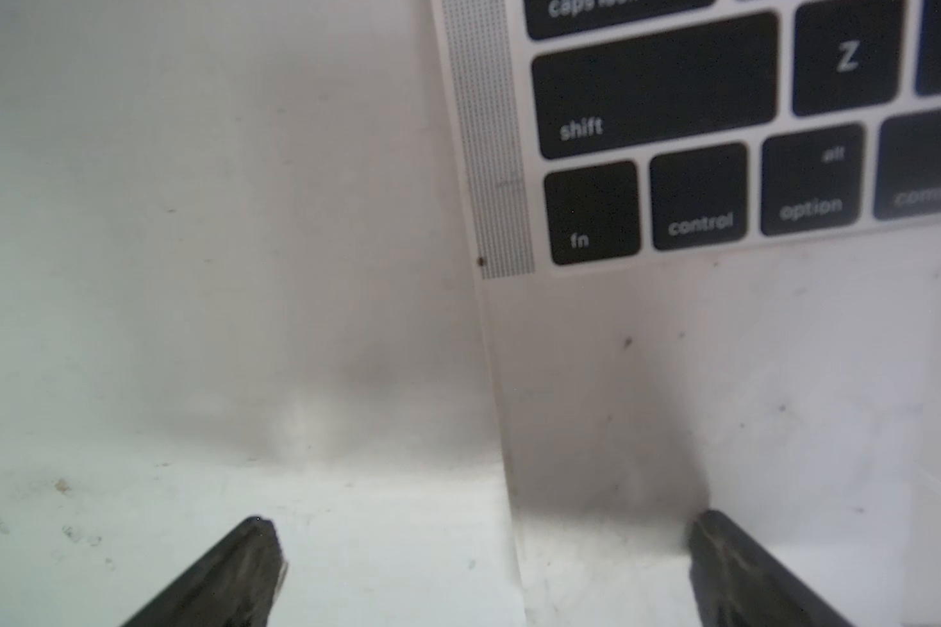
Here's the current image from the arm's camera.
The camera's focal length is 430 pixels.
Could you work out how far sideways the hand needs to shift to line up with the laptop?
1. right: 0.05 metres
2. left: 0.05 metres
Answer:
1. right: 0.05 metres
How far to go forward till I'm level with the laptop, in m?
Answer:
0.01 metres
